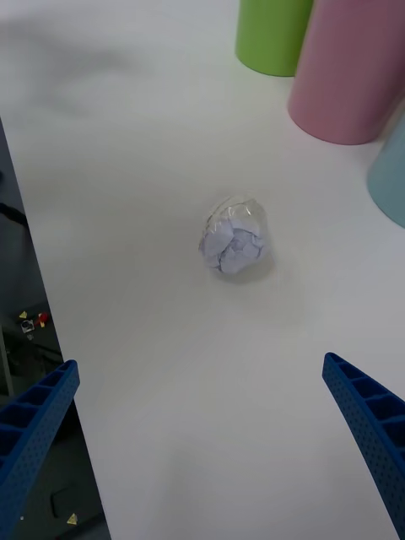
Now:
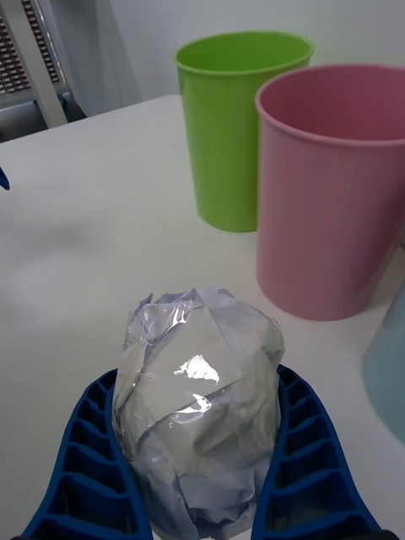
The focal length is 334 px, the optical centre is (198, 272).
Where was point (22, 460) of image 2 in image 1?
[100, 205]
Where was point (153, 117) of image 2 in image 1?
out of view
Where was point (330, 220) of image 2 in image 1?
[377, 23]
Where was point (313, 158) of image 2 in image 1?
out of view
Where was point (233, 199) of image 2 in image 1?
[276, 35]
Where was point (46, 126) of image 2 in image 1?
out of view
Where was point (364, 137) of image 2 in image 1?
out of view
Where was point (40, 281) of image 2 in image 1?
[91, 91]
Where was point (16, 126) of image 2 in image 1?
out of view
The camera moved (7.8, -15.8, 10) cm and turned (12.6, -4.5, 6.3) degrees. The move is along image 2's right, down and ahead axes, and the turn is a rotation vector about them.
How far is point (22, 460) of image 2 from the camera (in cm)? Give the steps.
Match in image 1: (100, 205)
Lens distortion: small
With the camera's turn undone = (100, 205) rotated by (-12.6, 4.5, -6.3) degrees = (127, 289)
Disparity in y = 289 - 460 = -171 px
Pixels from centre = 289 - 272 = 17 px
Depth = (focal length × move down - pixels from centre × move ahead) / disparity = (334 × (-15.8) - 17 × 10) / (-171) = (-5277.2 - 170) / (-171) = -5447.2 / (-171) = 31.9 cm
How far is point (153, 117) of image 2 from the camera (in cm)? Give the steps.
Match in image 1: out of view, so can't triangulate
Estimated depth ≈ 81.2 cm
